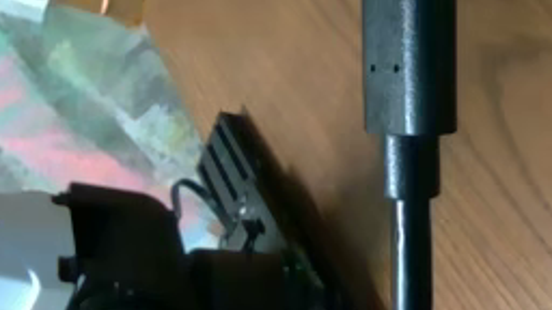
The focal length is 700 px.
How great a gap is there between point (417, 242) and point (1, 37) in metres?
0.921

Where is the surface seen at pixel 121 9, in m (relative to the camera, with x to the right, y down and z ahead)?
(-0.187, -0.181, 0.916)

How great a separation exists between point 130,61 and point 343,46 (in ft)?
1.824

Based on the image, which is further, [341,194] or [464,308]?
[341,194]

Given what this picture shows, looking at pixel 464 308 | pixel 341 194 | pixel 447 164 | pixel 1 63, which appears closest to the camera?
pixel 464 308

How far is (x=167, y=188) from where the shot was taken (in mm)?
1084

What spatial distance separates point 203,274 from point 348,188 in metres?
0.106

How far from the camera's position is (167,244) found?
0.400 m

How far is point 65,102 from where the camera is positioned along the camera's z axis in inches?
38.95

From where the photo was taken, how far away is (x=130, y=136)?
1036mm

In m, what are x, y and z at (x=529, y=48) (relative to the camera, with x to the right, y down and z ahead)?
(0.126, -0.053, 0.333)

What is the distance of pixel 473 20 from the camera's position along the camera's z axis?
0.372 m

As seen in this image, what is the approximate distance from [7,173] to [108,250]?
0.691 meters

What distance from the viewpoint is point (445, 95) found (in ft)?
0.263

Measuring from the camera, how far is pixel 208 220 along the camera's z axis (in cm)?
57.2

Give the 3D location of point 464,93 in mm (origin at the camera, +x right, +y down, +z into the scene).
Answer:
(103, -33, 370)

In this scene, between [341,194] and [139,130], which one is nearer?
[341,194]

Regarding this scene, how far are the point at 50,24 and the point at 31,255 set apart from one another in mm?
642

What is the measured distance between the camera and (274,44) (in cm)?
57.5

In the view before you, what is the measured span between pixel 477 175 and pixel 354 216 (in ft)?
0.362

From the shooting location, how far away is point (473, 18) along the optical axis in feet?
1.220

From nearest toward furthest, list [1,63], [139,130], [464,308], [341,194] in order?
[464,308] → [341,194] → [1,63] → [139,130]

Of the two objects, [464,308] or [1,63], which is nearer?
[464,308]
